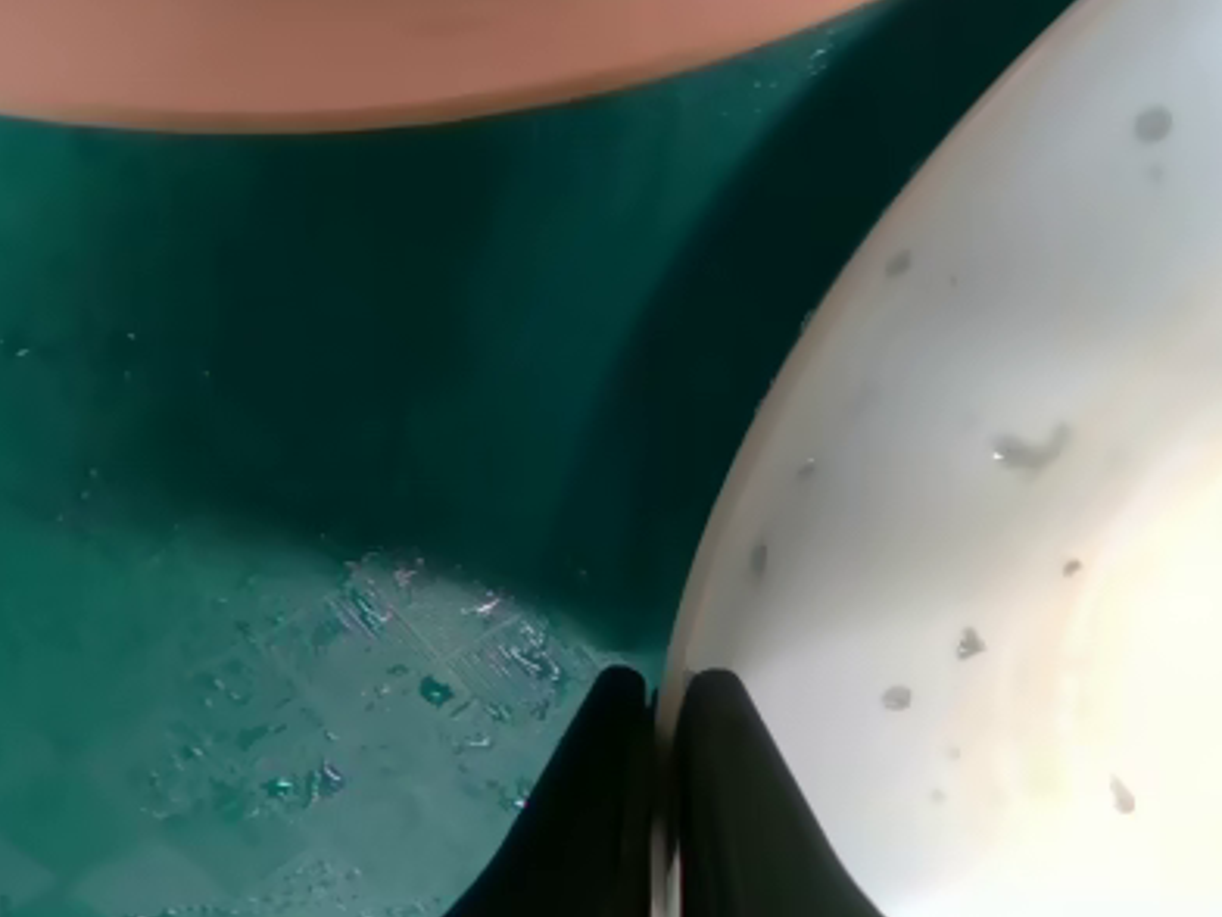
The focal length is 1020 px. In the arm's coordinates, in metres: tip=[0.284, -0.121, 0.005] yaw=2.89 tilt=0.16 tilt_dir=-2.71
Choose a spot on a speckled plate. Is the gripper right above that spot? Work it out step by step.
Speckled plate: at (1161, 425)
Going straight down, the gripper lands at: (642, 651)
Gap right in the picture ≈ 0.050 m
Gap up in the picture ≈ 0.026 m
Picture right, in the arm's axes = (cos(yaw), sin(yaw)) = (cos(2.89), sin(2.89)) = (-0.969, 0.249)
Picture up, in the arm's axes = (-sin(yaw), cos(yaw)) = (-0.249, -0.969)
Move = gap right × picture right + gap up × picture up = 0.050 × (-0.969, 0.249) + 0.026 × (-0.249, -0.969) = (-0.055, -0.013) m
Target = tip + move = (0.284, -0.121) + (-0.055, -0.013) = (0.229, -0.134) m
Length of the move = √((-0.055)² + (-0.013)²) = 0.057 m
Lined up (within 0.02 m)? 0.057 ≥ 0.02, so no
